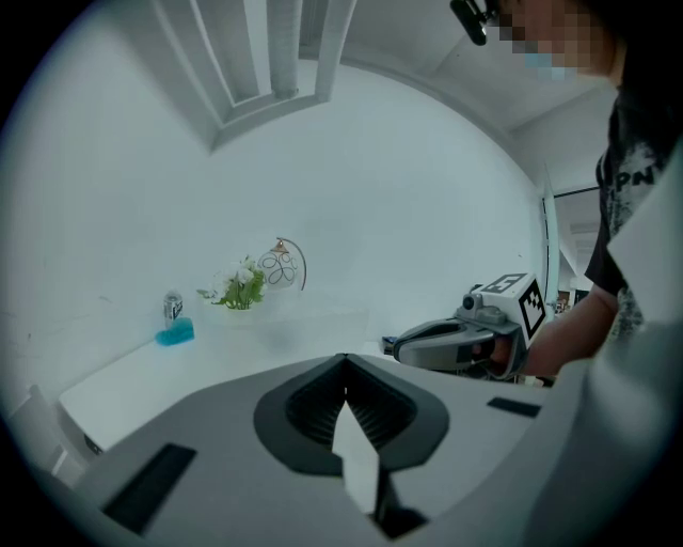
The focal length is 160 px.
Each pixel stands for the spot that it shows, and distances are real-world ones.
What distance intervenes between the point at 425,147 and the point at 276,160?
0.838 meters

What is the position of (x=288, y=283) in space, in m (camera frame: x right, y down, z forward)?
(-0.169, 0.030, 0.497)

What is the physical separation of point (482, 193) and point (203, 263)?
1713mm

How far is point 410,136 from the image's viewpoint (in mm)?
731

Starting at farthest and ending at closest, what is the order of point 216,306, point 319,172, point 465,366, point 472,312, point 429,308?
point 429,308, point 319,172, point 216,306, point 472,312, point 465,366

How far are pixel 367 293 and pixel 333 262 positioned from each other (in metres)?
0.208

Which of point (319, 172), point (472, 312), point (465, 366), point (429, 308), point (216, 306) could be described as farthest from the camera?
point (429, 308)

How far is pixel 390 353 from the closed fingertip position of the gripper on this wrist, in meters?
0.588

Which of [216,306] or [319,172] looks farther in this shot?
[319,172]

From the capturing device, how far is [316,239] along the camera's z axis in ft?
2.173

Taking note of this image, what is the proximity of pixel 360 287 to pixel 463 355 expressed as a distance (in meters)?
0.585

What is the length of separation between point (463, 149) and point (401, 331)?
1331mm

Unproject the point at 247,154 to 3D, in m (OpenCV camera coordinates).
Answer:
(-0.438, -0.554, 0.581)

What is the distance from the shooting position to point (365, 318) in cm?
38.5

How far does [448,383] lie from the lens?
0.191 ft

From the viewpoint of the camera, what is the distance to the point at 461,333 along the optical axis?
14.4 cm

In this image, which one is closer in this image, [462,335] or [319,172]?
[462,335]

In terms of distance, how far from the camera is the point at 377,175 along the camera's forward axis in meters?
0.702

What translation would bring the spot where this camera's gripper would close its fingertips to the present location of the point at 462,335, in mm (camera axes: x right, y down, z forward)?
(117, 11, 28)

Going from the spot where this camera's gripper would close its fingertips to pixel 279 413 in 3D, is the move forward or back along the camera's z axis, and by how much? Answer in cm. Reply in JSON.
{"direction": "back", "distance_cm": 6.6}

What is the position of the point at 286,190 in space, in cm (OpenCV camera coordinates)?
(-23.7, -35.8, 62.8)

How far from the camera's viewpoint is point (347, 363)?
0.324 ft

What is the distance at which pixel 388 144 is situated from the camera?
2.323 feet

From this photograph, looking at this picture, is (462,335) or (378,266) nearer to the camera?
(462,335)

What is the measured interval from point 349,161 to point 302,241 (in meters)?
0.446

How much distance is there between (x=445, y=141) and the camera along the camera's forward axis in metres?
0.785

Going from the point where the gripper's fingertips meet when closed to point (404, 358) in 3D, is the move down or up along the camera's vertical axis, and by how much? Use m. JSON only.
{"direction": "down", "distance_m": 0.031}
